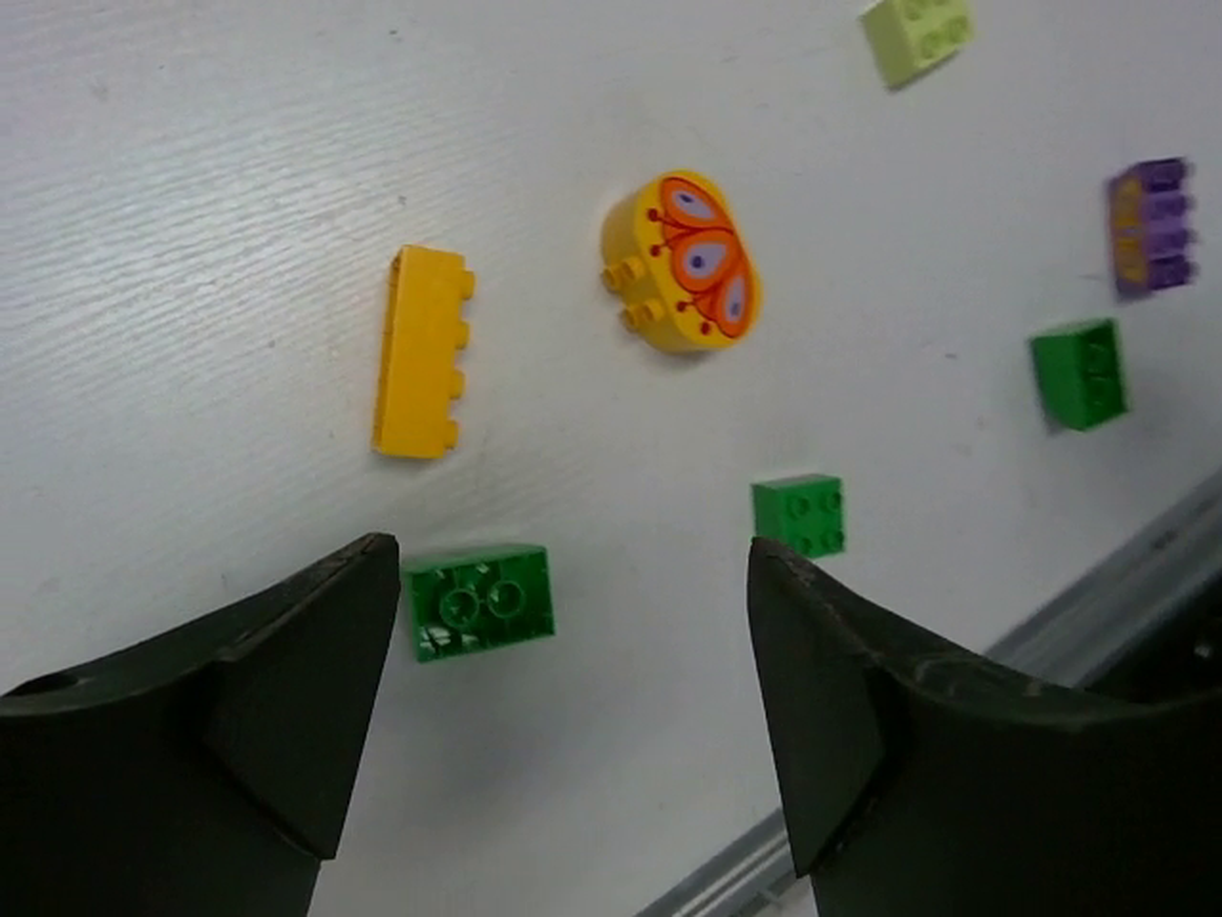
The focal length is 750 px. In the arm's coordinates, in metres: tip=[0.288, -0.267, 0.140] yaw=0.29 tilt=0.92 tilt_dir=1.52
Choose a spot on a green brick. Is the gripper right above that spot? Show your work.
Green brick: at (478, 600)
Spot straight below the gripper: (442, 500)
Offset right in the picture ≈ 0.008 m
Offset up in the picture ≈ -0.033 m
Picture right, in the arm's axes = (cos(yaw), sin(yaw)) = (cos(0.29), sin(0.29)) = (0.958, 0.286)
Picture up, in the arm's axes = (-sin(yaw), cos(yaw)) = (-0.286, 0.958)
Move = offset right · picture right + offset up · picture up = 0.008 · (0.958, 0.286) + (-0.033) · (-0.286, 0.958) = (0.017, -0.029) m
New position = tip + move = (0.288, -0.267) + (0.017, -0.029) = (0.305, -0.296) m
Length of the move = √(0.017² + (-0.029)²) = 0.034 m
Lined up (within 0.02 m)? 0.034 ≥ 0.02, so no
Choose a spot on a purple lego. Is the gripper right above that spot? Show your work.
Purple lego: at (1148, 201)
Spot straight below the gripper: (442, 500)
Offset right in the picture ≈ 0.337 m
Offset up in the picture ≈ 0.136 m
Picture right, in the arm's axes = (cos(yaw), sin(yaw)) = (cos(0.29), sin(0.29)) = (0.958, 0.286)
Picture up, in the arm's axes = (-sin(yaw), cos(yaw)) = (-0.286, 0.958)
Move = offset right · picture right + offset up · picture up = 0.337 · (0.958, 0.286) + 0.136 · (-0.286, 0.958) = (0.284, 0.227) m
New position = tip + move = (0.288, -0.267) + (0.284, 0.227) = (0.572, -0.040) m
Length of the move = √(0.284² + 0.227²) = 0.364 m
Lined up (within 0.02 m)? 0.364 ≥ 0.02, so no
